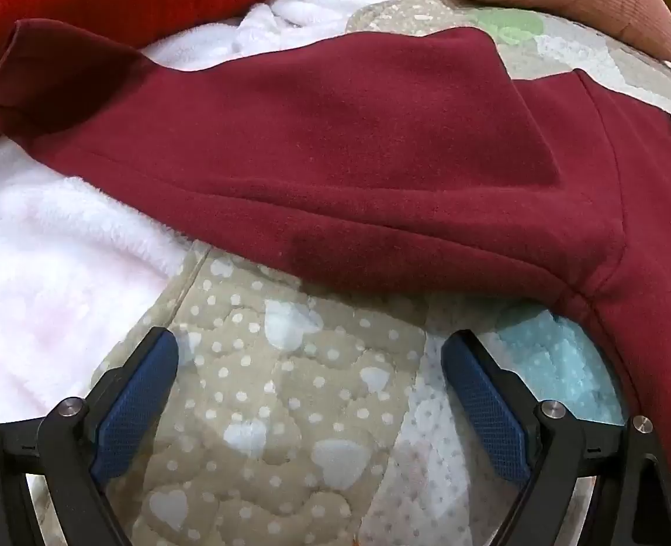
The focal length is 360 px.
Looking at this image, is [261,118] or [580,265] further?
[261,118]

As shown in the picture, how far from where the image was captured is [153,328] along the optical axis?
101mm

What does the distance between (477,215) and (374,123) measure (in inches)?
2.04

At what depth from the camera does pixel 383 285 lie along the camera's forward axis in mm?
112

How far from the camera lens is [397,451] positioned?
92 millimetres

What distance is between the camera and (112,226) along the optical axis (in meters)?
0.13

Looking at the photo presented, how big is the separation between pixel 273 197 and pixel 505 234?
0.08m

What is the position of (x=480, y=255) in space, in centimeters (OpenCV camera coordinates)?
(4.4, -0.5, 10.3)

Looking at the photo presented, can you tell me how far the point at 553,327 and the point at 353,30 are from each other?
9.18 inches

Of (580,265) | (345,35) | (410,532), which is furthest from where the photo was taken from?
(345,35)

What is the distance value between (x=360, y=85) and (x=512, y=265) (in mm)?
91

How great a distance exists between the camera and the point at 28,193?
131mm

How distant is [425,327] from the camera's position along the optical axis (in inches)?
4.49

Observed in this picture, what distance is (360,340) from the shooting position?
4.33 inches

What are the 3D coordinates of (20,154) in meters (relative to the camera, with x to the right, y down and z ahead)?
(-0.198, -0.070, 0.152)

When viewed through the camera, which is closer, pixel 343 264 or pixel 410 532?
pixel 410 532

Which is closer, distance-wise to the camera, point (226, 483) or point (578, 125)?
point (226, 483)

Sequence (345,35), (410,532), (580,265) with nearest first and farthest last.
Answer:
(410,532) < (580,265) < (345,35)

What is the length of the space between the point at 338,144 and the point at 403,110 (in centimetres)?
2.9

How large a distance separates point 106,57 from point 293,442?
237 mm

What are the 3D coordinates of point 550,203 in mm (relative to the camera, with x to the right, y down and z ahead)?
(82, -24, 117)

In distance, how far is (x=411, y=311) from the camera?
0.12 m

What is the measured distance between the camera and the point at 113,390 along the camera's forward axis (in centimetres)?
7.5
